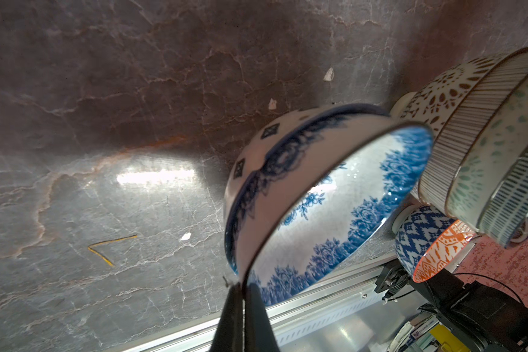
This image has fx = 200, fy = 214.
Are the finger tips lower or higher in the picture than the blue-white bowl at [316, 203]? lower
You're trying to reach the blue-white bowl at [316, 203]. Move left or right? right
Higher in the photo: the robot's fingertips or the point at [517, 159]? the point at [517, 159]
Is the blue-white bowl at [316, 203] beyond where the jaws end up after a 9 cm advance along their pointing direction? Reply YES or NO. NO
